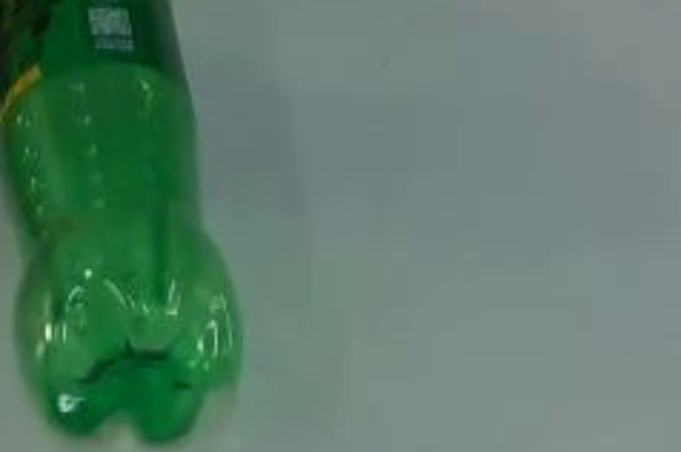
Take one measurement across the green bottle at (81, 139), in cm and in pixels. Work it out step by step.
Actual size: about 5.6 cm
Edges: (3, 148), (194, 128)
Size in pixels = sqrt((194 - 3)^2 + (148 - 128)^2) = 192 px
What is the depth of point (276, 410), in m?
0.49
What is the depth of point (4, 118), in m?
0.52
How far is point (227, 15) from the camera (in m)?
0.61
